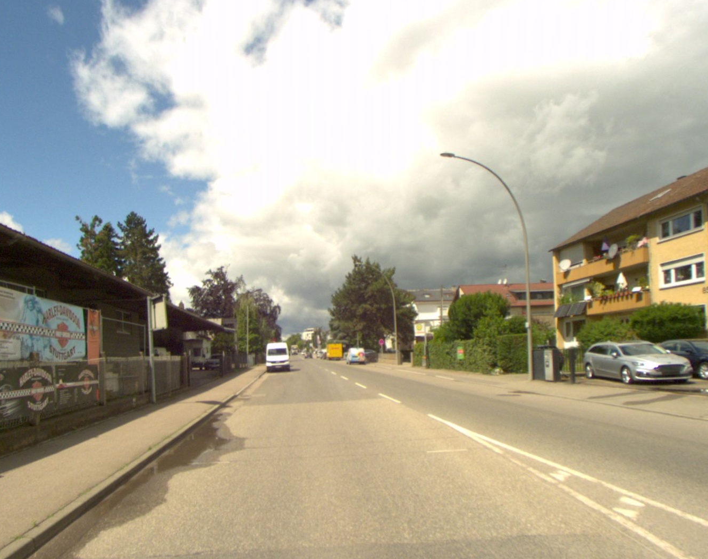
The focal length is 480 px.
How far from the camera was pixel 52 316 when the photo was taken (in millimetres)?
10318

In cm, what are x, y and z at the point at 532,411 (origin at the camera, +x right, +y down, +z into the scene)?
(448, 340, 1257)

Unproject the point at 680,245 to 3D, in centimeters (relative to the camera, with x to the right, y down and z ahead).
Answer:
(1816, -164, 3033)

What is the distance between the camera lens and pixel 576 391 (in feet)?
56.3

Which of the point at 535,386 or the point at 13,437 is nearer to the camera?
the point at 13,437

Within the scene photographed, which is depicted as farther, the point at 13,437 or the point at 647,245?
the point at 647,245

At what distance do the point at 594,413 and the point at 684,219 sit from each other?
2581 centimetres

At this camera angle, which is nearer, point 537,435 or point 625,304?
point 537,435

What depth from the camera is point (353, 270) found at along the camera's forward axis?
188 ft

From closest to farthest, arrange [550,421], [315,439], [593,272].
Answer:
1. [315,439]
2. [550,421]
3. [593,272]

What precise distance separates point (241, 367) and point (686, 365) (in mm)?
33241

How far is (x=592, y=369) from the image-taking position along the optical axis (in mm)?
20517

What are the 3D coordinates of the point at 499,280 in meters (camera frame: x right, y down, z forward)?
(20.43, 0.71, 73.73)

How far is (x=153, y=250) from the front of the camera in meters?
68.6

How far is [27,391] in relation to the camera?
7147mm

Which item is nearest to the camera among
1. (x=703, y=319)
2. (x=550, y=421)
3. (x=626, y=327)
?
(x=550, y=421)

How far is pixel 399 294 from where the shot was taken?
183 feet

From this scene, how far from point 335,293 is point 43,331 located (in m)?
49.7

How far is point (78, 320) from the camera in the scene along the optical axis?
460 inches

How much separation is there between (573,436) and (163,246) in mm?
69558

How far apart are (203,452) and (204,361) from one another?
3667cm

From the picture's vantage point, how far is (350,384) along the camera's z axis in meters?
22.8

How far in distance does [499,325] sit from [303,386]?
10.7 metres
